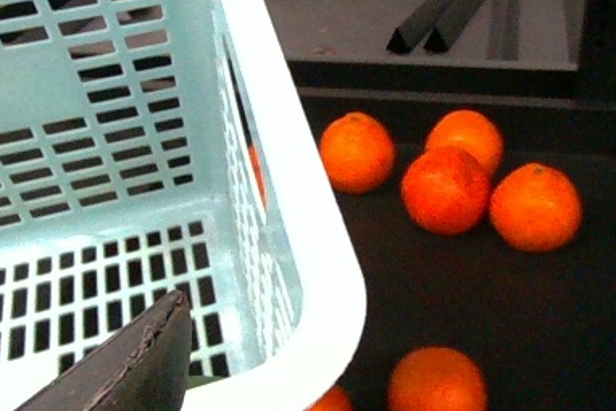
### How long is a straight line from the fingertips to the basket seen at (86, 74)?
about 34.6cm

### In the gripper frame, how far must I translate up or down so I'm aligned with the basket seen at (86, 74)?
down: 6.7cm

